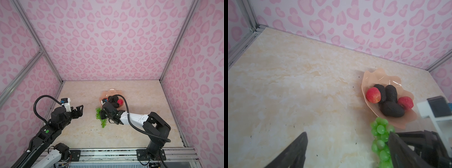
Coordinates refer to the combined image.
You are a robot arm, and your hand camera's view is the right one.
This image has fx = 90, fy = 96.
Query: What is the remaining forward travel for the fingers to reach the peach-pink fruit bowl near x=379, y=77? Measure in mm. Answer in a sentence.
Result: Along the tool axis, the peach-pink fruit bowl near x=379, y=77 sits beyond the tool tip by 362 millimeters.
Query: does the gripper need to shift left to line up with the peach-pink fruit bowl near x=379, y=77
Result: nope
